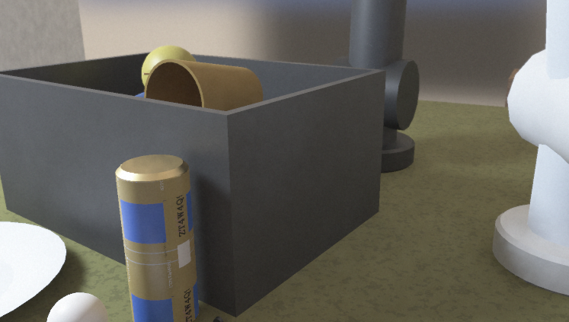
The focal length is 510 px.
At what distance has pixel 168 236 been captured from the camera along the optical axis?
37.0 cm

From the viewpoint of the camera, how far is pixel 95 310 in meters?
0.371

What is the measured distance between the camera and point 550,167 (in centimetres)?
45.7

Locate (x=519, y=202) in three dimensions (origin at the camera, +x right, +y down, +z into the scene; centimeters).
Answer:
(29.2, 5.1, 64.3)

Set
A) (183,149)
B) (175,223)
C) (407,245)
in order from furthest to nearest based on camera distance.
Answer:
(407,245) → (183,149) → (175,223)

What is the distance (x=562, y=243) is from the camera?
460 mm

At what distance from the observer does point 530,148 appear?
2.817 feet

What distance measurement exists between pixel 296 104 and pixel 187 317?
19.4 centimetres

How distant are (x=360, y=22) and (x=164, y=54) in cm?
28.0

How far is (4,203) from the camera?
2.135 ft

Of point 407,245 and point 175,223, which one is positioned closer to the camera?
point 175,223

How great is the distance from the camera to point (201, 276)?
43.3 centimetres

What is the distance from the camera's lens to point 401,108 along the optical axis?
0.726 meters

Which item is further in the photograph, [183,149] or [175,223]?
[183,149]

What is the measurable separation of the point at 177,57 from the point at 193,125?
0.265 meters

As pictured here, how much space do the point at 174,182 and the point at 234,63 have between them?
13.74 inches

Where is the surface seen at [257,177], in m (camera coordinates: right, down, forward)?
(-0.022, 0.013, 0.408)
